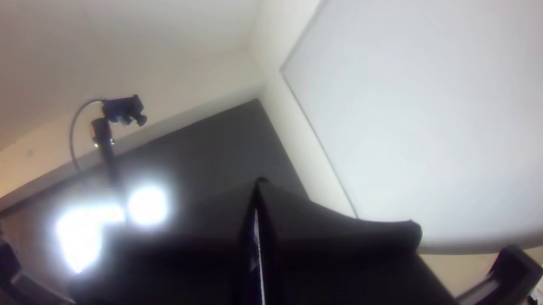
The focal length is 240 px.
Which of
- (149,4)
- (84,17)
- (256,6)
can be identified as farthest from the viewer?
(256,6)

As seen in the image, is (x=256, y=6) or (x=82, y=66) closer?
(x=82, y=66)

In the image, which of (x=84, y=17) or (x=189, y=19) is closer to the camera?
(x=84, y=17)

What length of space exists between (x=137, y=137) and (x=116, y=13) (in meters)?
0.95

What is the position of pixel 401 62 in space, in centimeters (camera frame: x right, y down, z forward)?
(50.4, -32.9, 75.3)

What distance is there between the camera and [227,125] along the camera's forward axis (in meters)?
1.95

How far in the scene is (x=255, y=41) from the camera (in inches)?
63.11

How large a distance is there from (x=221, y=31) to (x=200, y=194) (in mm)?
1230

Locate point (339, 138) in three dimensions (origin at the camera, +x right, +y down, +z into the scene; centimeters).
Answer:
(39.7, -7.5, 134.7)

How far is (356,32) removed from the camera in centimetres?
86.4

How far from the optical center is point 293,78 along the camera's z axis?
145.6 centimetres

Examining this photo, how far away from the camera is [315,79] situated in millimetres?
1277

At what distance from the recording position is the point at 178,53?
137.3cm

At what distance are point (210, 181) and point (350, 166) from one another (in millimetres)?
1073

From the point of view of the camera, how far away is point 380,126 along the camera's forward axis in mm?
1019

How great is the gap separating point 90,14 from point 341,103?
4.465ft

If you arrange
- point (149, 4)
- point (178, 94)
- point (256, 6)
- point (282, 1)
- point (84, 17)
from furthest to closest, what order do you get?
point (178, 94)
point (256, 6)
point (282, 1)
point (149, 4)
point (84, 17)

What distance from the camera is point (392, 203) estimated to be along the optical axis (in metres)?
1.15

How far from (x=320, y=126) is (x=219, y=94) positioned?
754 mm

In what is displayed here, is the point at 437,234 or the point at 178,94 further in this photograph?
the point at 178,94

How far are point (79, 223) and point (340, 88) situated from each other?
6.000 feet

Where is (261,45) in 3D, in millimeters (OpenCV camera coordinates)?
(-65, -757, 1552)

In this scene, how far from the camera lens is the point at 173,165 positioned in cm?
175.4
